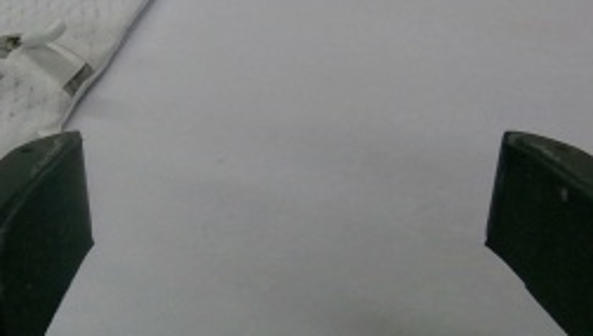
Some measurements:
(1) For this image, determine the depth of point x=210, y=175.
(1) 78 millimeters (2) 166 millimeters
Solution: 2
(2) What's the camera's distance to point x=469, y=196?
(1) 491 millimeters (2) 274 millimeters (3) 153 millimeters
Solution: 3
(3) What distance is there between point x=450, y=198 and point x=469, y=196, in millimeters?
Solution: 5 millimeters.
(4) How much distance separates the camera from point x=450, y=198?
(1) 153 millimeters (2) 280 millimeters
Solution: 1
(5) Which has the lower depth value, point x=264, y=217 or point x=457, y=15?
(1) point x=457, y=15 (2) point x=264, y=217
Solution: 2
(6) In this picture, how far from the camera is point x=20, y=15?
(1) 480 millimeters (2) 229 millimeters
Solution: 2
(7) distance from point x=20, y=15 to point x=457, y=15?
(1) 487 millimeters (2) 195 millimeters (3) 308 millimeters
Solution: 2
